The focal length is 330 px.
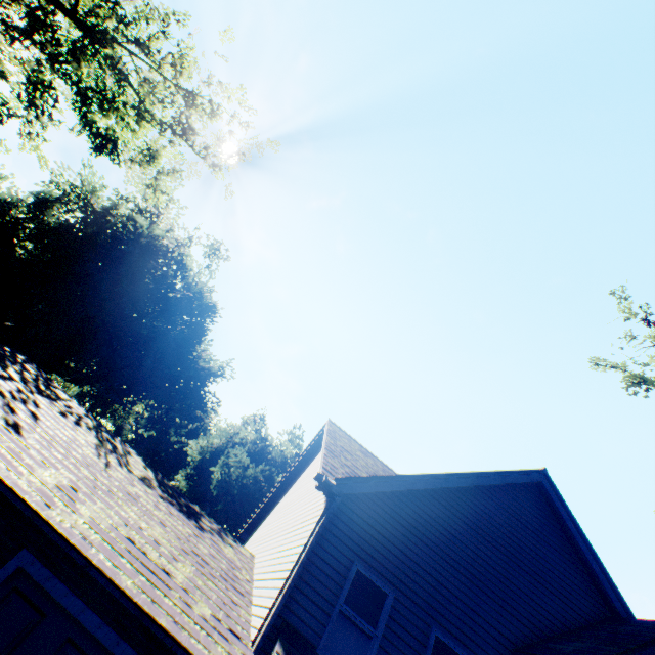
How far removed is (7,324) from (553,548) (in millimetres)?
38315

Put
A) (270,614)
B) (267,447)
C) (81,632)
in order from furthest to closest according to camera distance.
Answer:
(267,447) → (270,614) → (81,632)

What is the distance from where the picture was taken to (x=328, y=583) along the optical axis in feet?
21.3

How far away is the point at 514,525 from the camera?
8.85m

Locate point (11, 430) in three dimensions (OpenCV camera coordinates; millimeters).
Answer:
(-5837, 1902, 6055)

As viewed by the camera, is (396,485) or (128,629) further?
(396,485)

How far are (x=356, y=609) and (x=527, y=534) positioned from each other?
9.78 m

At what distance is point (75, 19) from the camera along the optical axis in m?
10.3

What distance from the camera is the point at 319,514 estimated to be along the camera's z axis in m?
7.29

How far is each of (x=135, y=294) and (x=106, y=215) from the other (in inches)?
287

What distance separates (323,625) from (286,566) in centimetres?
122

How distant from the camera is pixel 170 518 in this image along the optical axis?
8023mm

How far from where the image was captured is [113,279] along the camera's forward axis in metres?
31.2

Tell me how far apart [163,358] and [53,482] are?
109ft

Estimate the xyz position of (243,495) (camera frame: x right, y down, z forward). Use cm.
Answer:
(-910, 1815, 3531)

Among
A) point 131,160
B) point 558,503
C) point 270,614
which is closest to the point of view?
point 270,614

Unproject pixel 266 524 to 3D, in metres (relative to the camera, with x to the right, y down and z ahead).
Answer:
(-2.40, 7.75, 12.88)

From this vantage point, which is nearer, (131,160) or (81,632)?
(81,632)

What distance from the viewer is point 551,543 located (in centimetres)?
895

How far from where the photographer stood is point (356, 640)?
14.2 m

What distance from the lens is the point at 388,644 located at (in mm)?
6305

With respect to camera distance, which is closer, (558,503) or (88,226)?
(558,503)

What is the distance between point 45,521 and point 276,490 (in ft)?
36.3
